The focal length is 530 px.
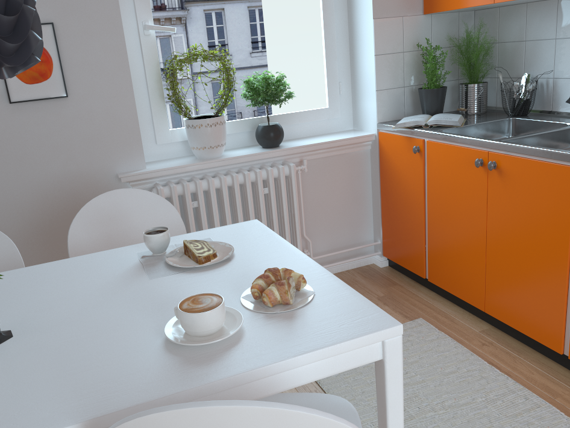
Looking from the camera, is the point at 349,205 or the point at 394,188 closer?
the point at 394,188

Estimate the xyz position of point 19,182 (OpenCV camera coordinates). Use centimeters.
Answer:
(-122, -14, 243)

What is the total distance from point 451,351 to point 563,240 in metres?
0.66

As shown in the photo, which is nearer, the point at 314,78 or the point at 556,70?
the point at 556,70

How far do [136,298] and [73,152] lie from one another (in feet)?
4.82

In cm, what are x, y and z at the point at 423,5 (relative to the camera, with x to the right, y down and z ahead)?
(75, -114, 293)

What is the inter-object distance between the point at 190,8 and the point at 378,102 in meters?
1.11

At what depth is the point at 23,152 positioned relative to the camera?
240 centimetres

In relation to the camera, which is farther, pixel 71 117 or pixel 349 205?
pixel 349 205

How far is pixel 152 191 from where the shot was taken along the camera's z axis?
2596mm

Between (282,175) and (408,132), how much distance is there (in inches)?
26.6

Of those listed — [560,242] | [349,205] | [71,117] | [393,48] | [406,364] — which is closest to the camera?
[560,242]

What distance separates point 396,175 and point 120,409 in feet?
7.52

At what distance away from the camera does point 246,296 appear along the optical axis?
121cm

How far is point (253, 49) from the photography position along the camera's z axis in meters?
2.88

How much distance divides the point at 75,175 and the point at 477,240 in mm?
1887

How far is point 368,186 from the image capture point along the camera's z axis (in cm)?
317

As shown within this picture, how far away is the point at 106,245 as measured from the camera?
1.91 metres

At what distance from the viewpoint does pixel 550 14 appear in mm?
2626

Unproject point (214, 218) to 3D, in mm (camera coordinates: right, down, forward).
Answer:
(-356, 23, 2702)

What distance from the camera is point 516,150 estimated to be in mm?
2113

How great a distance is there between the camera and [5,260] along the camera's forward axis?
1.79 meters

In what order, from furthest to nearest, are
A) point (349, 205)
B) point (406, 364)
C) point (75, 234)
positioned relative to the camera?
1. point (349, 205)
2. point (406, 364)
3. point (75, 234)
